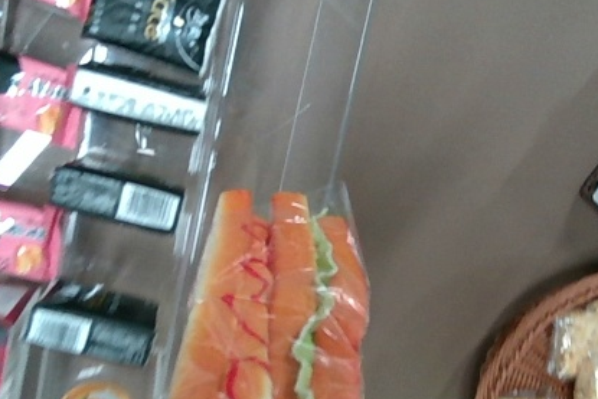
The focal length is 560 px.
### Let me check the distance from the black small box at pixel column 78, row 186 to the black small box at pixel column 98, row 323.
The distance is about 83 mm.

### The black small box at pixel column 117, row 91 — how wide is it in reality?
Best guess: 27 mm.

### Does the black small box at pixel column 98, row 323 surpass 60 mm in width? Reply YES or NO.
NO

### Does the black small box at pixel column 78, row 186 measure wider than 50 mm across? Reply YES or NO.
NO

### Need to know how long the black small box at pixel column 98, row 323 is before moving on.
I'd put the black small box at pixel column 98, row 323 at 69 mm.

